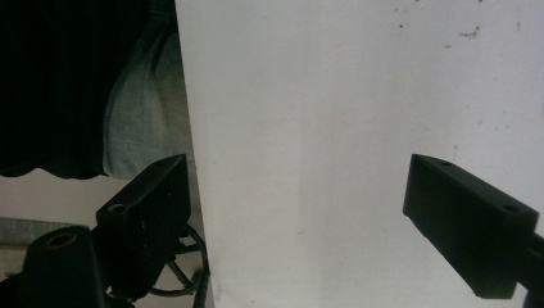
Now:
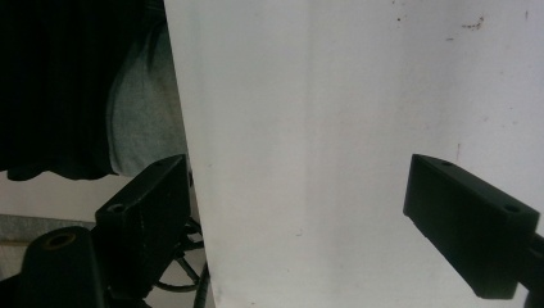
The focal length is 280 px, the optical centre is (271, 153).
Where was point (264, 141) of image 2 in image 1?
[269, 140]
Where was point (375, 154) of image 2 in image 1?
[376, 154]
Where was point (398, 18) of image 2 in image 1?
[400, 25]
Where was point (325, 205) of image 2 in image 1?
[326, 204]
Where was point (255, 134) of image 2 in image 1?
[260, 132]
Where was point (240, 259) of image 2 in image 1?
[241, 257]
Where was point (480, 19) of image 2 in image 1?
[476, 29]
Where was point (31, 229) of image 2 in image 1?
[15, 231]
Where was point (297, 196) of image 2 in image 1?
[299, 195]
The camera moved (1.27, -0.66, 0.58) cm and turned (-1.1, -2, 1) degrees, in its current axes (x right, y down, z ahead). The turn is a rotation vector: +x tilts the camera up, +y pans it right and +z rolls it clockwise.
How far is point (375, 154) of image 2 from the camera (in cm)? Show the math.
Same point in image 1: (376, 154)
Lens distortion: small
Without the rotation = (376, 154) rotated by (1.1, 2, -1) degrees = (387, 147)
Parallax in x = 387 − 375 = 12 px
Pixels from centre = 387 − 271 = 116 px
Depth = (focal length × move right − pixels from centre × move ahead) ÷ parallax = (280 × 1.27 − 116 × 0.58) ÷ 12 = (355.6 − 67.28) ÷ 12 = 288.32 ÷ 12 = 24.0 cm
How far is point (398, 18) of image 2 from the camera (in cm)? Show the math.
Same point in image 1: (400, 25)
Lens distortion: small
Without the rotation = (400, 25) rotated by (1.1, 2, -1) degrees = (411, 14)
Parallax in x = 411 − 398 = 13 px
Pixels from centre = 411 − 271 = 140 px
Depth = (focal length × move right − pixels from centre × move ahead) ÷ parallax = (280 × 1.27 − 140 × 0.58) ÷ 13 = (355.6 − 81.2) ÷ 13 = 274.4 ÷ 13 = 21.1 cm
